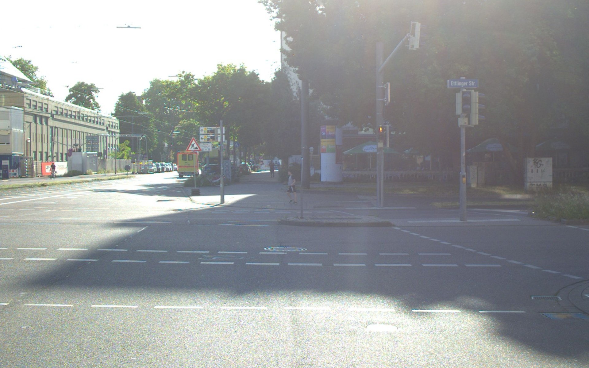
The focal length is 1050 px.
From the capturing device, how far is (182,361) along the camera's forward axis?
8.43 m

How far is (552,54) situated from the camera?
41.5 m

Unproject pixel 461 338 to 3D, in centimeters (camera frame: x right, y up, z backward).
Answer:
(159, -148, -989)

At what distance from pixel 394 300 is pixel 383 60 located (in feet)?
111

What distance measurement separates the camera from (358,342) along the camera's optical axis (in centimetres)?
949

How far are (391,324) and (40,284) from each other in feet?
16.7

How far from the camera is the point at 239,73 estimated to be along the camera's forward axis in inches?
3015

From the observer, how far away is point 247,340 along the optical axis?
9504mm

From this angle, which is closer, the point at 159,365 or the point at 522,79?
the point at 159,365

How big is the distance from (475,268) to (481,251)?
2.70 metres

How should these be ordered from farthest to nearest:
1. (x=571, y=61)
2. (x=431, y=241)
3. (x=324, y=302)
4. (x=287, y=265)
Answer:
(x=571, y=61) > (x=431, y=241) > (x=287, y=265) > (x=324, y=302)

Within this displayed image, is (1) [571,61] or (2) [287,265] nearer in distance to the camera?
(2) [287,265]

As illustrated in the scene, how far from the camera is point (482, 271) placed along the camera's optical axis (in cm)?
1565

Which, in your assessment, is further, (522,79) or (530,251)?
(522,79)

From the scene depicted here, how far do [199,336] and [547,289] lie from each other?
5846 millimetres

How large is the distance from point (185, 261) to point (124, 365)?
853 cm

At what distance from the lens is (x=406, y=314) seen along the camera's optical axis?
11371mm

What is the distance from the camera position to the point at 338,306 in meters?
11.9

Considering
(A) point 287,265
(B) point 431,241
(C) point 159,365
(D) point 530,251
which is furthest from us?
(B) point 431,241

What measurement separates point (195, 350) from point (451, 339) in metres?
2.41

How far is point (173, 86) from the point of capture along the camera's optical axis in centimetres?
7898

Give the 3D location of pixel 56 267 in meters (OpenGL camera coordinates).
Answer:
(-3.45, -1.27, -15.36)

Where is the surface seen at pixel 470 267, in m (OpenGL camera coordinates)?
(2.75, -1.35, -16.26)
